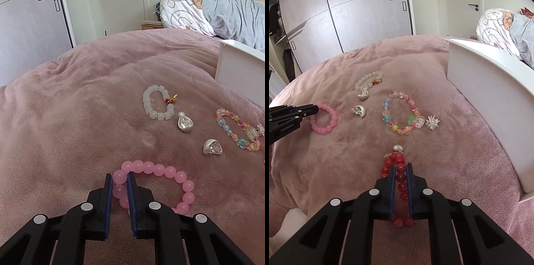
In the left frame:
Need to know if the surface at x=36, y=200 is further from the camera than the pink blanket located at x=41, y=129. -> No
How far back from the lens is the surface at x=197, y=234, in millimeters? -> 56
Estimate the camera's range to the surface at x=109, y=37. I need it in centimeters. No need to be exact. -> 38
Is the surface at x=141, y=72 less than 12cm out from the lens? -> No
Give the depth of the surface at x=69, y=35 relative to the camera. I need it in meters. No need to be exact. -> 1.23
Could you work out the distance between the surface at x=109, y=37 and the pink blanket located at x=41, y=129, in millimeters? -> 352
